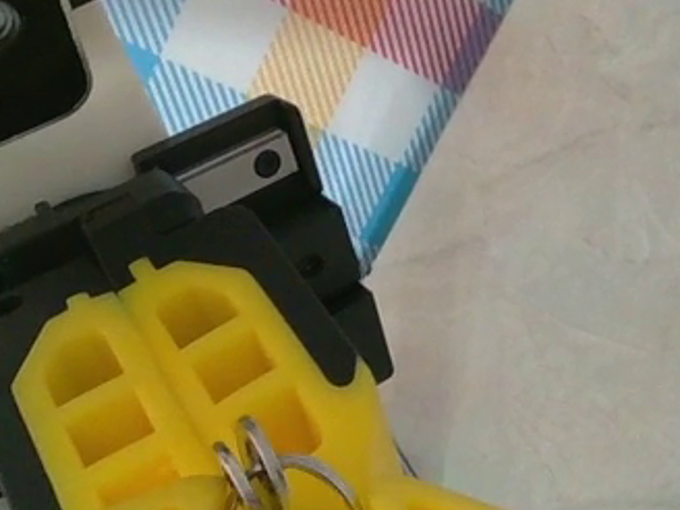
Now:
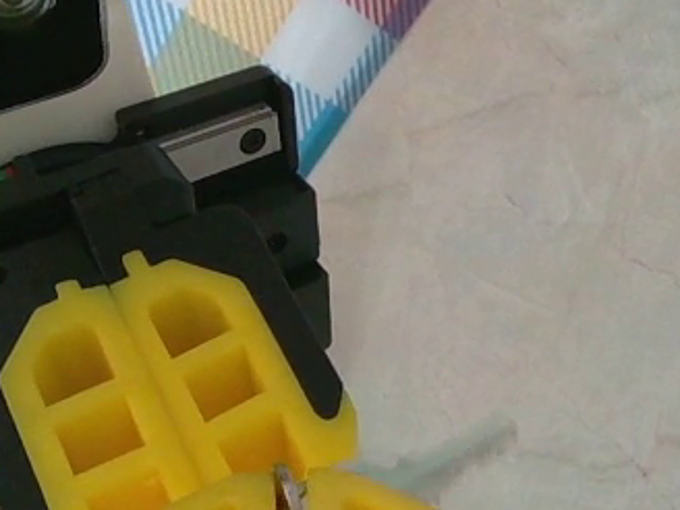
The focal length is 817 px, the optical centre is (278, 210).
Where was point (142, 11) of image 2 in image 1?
[206, 100]
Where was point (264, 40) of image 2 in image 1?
[327, 112]
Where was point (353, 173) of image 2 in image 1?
[429, 232]
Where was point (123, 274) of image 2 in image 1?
moved
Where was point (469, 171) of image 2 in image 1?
[544, 216]
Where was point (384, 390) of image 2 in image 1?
[484, 449]
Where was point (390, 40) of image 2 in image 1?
[452, 96]
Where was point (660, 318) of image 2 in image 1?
out of view
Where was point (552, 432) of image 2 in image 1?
[661, 478]
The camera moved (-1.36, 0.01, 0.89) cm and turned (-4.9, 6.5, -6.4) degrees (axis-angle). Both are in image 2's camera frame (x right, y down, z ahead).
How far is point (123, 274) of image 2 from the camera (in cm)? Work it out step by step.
In image 1: it moved, so can't triangulate
Estimated depth ≈ 12.9 cm
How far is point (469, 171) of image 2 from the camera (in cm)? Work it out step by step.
In image 1: (544, 216)
Lens distortion: small
With the camera's turn undone = (544, 216) rotated by (4.9, -6.5, 6.4) degrees = (447, 171)
Parallax in x = 447 - 469 = -22 px
Pixels from centre = 447 - 278 = 169 px
Depth = (focal length × move right - pixels from centre × move ahead) / parallax = (817 × (-1.36) - 169 × 0.89) / (-22) = (-1111.12 - 150.41) / (-22) = -1261.53 / (-22) = 57.3 cm
